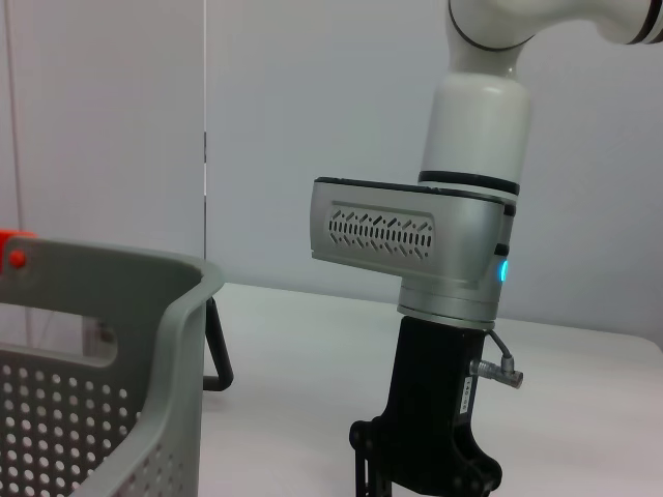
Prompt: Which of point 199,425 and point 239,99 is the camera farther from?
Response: Point 239,99

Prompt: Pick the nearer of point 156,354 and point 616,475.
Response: Point 156,354

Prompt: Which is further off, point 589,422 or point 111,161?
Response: Point 111,161

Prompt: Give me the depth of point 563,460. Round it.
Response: Around 50 cm

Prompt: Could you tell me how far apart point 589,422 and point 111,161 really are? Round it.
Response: Around 64 cm

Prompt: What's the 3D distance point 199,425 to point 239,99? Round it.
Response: Around 64 cm

